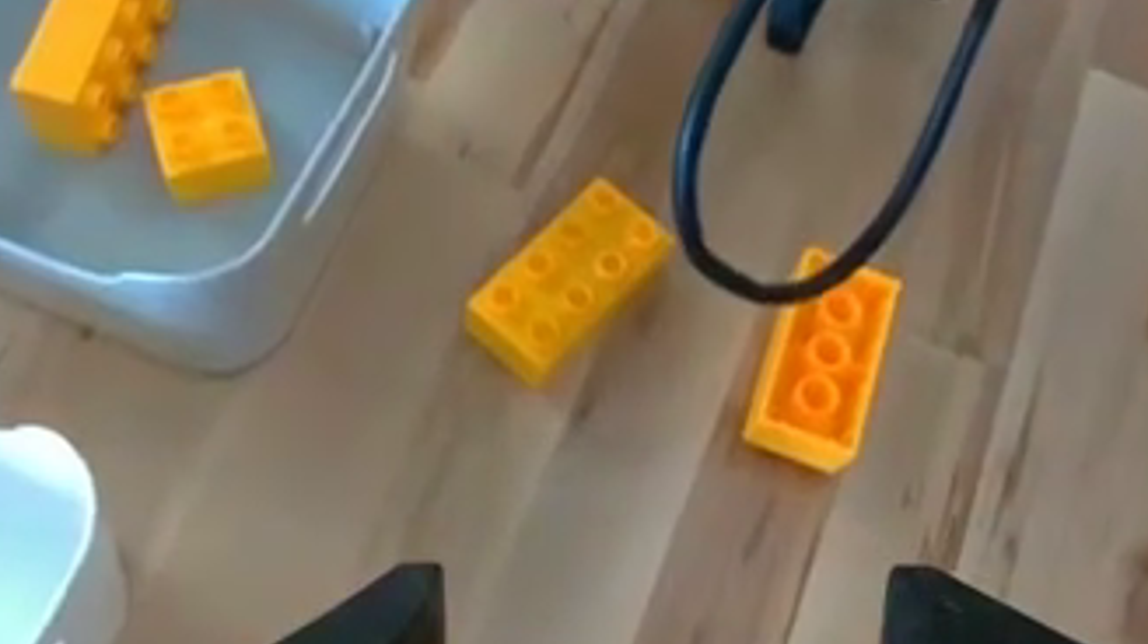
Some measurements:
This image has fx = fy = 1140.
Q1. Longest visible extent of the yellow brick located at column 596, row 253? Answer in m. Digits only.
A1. 0.067

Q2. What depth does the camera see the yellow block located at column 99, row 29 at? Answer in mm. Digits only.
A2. 337

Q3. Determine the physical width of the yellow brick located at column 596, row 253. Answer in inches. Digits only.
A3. 1.3

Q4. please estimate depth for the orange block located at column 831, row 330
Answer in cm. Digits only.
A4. 35.7

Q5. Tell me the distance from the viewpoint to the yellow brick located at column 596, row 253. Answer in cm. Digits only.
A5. 35.3

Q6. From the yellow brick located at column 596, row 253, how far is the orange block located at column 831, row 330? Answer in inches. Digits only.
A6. 3.1

